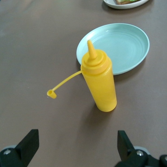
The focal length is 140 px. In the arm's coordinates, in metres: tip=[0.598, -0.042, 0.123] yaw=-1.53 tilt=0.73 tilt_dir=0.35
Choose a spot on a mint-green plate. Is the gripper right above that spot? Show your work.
Mint-green plate: pixel (122, 45)
Going straight down, the gripper lands at: (99, 146)
Offset right in the picture ~ 0.085 m
Offset up in the picture ~ 0.265 m
Picture right, in the arm's axes = (cos(yaw), sin(yaw)) = (cos(-1.53), sin(-1.53)) = (0.041, -0.999)
Picture up, in the arm's axes = (-sin(yaw), cos(yaw)) = (0.999, 0.041)
Move = offset right * picture right + offset up * picture up = 0.085 * (0.041, -0.999) + 0.265 * (0.999, 0.041) = (0.268, -0.074) m
Goal = tip + move = (0.598, -0.042) + (0.268, -0.074) = (0.866, -0.116) m
Distance to move = sqrt(0.268**2 + (-0.074)**2) = 0.278 m
Lined up (within 0.02 m)? 0.278 >= 0.02, so no
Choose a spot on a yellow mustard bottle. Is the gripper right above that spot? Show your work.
Yellow mustard bottle: pixel (99, 82)
Going straight down, the gripper lands at: (99, 146)
Offset right in the picture ~ 0.028 m
Offset up in the picture ~ 0.072 m
Picture right, in the arm's axes = (cos(yaw), sin(yaw)) = (cos(-1.53), sin(-1.53)) = (0.041, -0.999)
Picture up, in the arm's axes = (-sin(yaw), cos(yaw)) = (0.999, 0.041)
Move = offset right * picture right + offset up * picture up = 0.028 * (0.041, -0.999) + 0.072 * (0.999, 0.041) = (0.073, -0.025) m
Goal = tip + move = (0.598, -0.042) + (0.073, -0.025) = (0.671, -0.067) m
Distance to move = sqrt(0.073**2 + (-0.025)**2) = 0.077 m
Lined up (within 0.02 m)? 0.077 >= 0.02, so no
